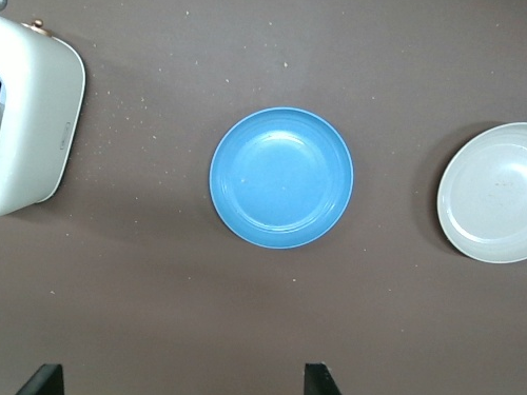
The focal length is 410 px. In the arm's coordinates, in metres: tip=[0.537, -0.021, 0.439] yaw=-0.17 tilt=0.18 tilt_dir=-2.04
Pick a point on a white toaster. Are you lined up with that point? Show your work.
White toaster: pixel (40, 87)
Going straight down, the gripper lands at: (219, 183)
Gap right in the image ≈ -0.189 m
Gap up in the image ≈ 0.129 m
Image right, in the arm's axes = (cos(yaw), sin(yaw)) = (cos(-0.17), sin(-0.17)) = (0.986, -0.169)
Image up, in the arm's axes = (-sin(yaw), cos(yaw)) = (0.169, 0.986)
Move = gap right × image right + gap up × image up = -0.189 × (0.986, -0.169) + 0.129 × (0.169, 0.986) = (-0.165, 0.159) m
New position = tip + move = (0.537, -0.021) + (-0.165, 0.159) = (0.372, 0.138) m
Distance to move = √((-0.165)² + 0.159²) = 0.229 m
Lined up (within 0.02 m)? 0.229 ≥ 0.02, so no
